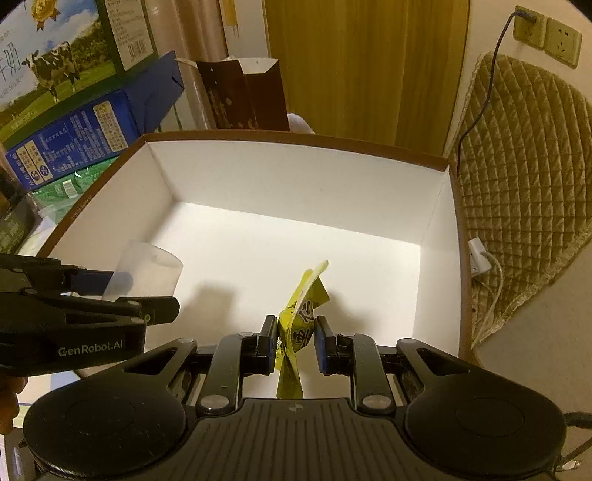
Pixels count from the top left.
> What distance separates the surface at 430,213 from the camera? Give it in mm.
243mm
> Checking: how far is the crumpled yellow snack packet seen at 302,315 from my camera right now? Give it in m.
0.129m
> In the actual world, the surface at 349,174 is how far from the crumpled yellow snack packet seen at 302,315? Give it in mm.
161mm
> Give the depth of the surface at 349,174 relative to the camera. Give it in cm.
24.4cm
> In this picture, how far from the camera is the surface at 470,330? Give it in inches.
4.8in
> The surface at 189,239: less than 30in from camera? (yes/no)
yes
